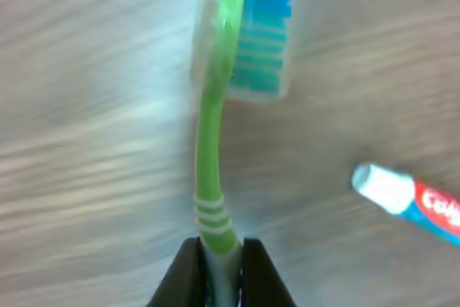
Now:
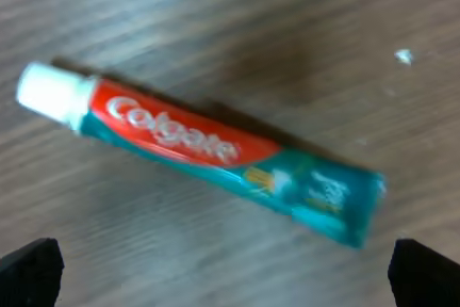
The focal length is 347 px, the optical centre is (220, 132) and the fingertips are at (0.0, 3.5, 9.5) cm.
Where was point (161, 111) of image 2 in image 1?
[452, 199]
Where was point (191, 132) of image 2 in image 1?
out of view
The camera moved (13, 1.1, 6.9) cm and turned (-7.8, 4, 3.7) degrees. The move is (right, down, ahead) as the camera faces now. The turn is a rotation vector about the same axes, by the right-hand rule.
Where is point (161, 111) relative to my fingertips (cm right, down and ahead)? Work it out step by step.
In image 1: (452, 199)
Lens distortion: small
Without the rotation = (452, 199) rotated by (7.8, -4, -3.7) degrees = (418, 136)
Shift in x = 418 - 161 = 257 px
Pixels from centre = 418 - 220 = 198 px
Depth = (focal length × move right - pixels from centre × move ahead) / shift = (347 × 13 - 198 × 6.9) / 257 = (4511 - 1366.2) / 257 = 3144.8 / 257 = 12.2 cm
Right of the camera = (x - centre x) × depth / focal length = (161 - 220) × 12.2 / 347 = -2.1 cm
Down from the camera = (y - centre y) × depth / focal length = (111 - 132) × 12.2 / 347 = -0.7 cm
From the fingertips = (right, down, depth) - fingertips = (-2.1, -0.7, 12.2) - (0.0, 3.5, 9.5) = (-2.1, -4.2, 2.7) cm
Between the fingers? no
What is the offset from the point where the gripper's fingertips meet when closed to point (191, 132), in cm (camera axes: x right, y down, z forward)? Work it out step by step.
In image 1: out of view, so can't triangulate
Depth ≈ 12.2 cm
Right of the camera = (x - centre x) × depth / focal length = (191 - 220) × 12.2 / 347 = -1.0 cm
Down from the camera = (y - centre y) × depth / focal length = (132 - 132) × 12.2 / 347 = 0.0 cm
From the fingertips = (right, down, depth) - fingertips = (-1.0, 0.0, 12.2) - (0.0, 3.5, 9.5) = (-1.0, -3.5, 2.7) cm
Between the fingers? no
